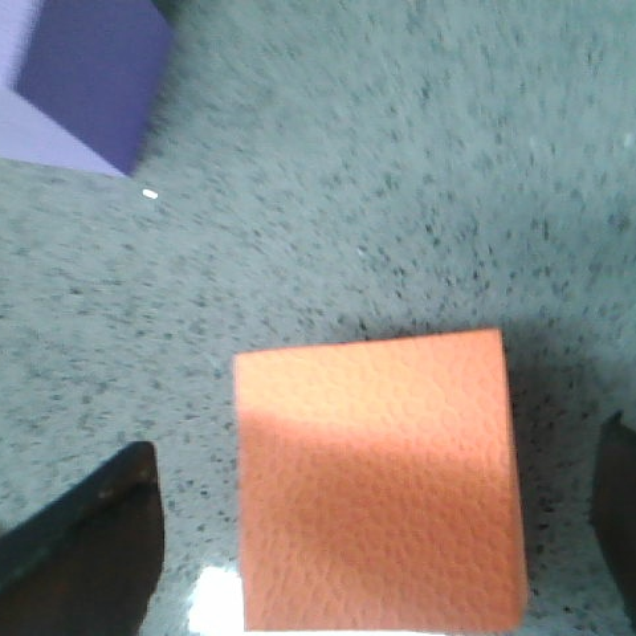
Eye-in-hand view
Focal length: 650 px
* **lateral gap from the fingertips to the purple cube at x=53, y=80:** Left by 9.4 centimetres
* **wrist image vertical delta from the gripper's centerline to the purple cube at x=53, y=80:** Up by 6.4 centimetres
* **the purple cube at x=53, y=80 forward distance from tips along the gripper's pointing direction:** 10.3 centimetres
